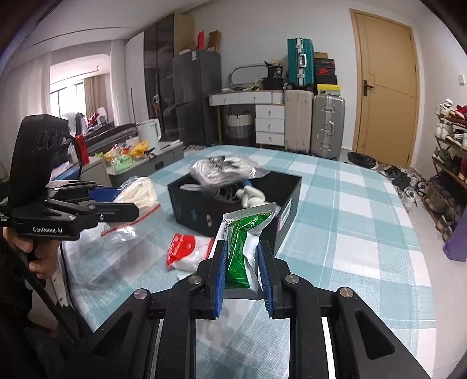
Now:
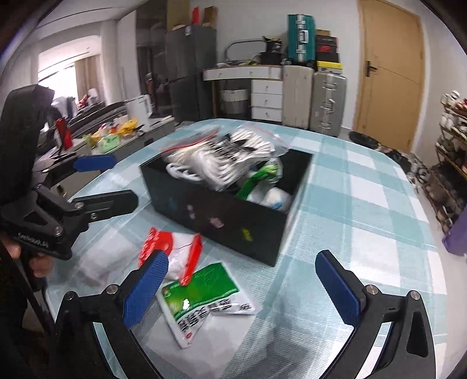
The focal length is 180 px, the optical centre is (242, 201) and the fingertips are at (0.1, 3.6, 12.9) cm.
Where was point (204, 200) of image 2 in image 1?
[218, 211]
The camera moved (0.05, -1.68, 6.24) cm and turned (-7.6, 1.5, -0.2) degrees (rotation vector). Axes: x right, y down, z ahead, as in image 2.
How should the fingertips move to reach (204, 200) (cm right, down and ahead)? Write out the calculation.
Same point in image 1: (218, 211)
Lens distortion: small
Without the rotation = (218, 211) rotated by (7.6, -1.5, 0.2) degrees = (213, 187)
Parallax in y = 187 - 200 = -13 px
Pixels from centre = 187 - 201 = -14 px
Depth = (focal length * move down - pixels from centre * move ahead) / parallax = (180 * (-1.68) - (-14) * 6.24) / (-13) = (-302.4 - (-87.36)) / (-13) = -215.04 / (-13) = 16.5 cm
Right of the camera = (x - centre x) * depth / focal length = (204 - 242) * 16.5 / 180 = -3.5 cm
Down from the camera = (y - centre y) * depth / focal length = (200 - 201) * 16.5 / 180 = -0.1 cm
From the fingertips = (right, down, depth) - fingertips = (-3.5, -0.1, 16.5) - (0.1, 3.6, 12.9) = (-3.6, -3.7, 3.6) cm
Between the fingers? no
